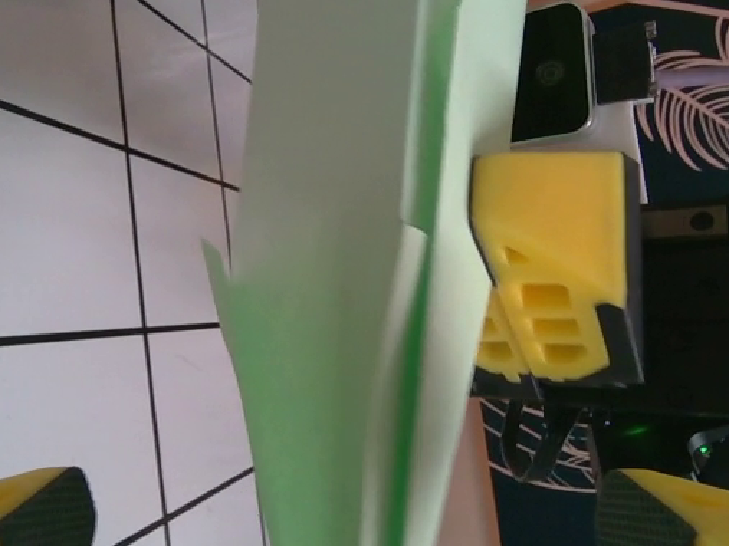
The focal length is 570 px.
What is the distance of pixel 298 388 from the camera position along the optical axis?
0.322 ft

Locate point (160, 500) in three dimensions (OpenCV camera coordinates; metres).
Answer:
(-0.107, 0.119, 0.288)

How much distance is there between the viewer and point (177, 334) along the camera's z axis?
32.6cm

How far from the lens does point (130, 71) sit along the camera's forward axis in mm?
321

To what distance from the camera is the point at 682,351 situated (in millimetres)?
158

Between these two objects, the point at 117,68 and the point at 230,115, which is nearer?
the point at 117,68

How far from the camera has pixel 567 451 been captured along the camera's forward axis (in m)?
0.675

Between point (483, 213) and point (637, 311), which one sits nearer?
point (483, 213)

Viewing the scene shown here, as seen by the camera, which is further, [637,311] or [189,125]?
[189,125]

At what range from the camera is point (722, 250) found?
16.8 centimetres

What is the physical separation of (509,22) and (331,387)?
9.4cm

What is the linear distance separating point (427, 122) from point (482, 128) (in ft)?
0.073

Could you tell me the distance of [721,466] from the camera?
0.705ft

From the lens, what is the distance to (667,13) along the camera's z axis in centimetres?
68.0

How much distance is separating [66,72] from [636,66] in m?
0.250

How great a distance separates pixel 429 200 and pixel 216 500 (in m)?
0.299

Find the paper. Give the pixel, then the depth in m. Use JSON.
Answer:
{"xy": [340, 270], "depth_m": 0.098}

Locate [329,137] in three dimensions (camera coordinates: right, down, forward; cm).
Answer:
(-0.6, -2.5, 10.5)
